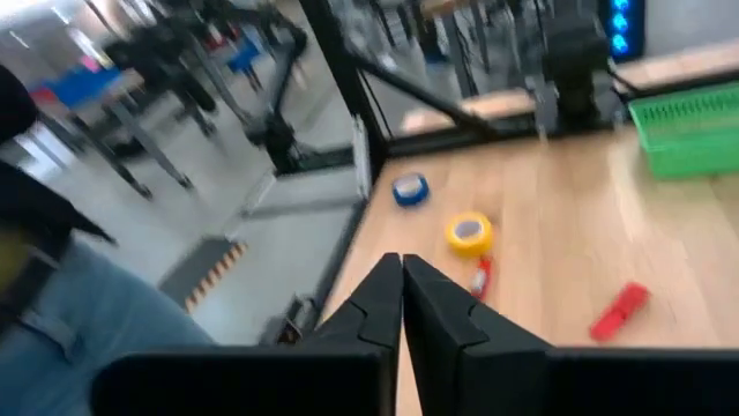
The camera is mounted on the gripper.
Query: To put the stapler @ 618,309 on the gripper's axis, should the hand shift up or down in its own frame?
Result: Down
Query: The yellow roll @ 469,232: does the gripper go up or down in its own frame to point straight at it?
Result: Down
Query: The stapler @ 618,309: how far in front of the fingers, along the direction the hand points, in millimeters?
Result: 213 millimeters
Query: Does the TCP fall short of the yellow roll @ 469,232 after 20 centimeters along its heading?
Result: Yes
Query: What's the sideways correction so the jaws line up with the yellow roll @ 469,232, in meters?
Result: 0.130 meters to the right
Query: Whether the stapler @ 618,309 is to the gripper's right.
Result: Yes
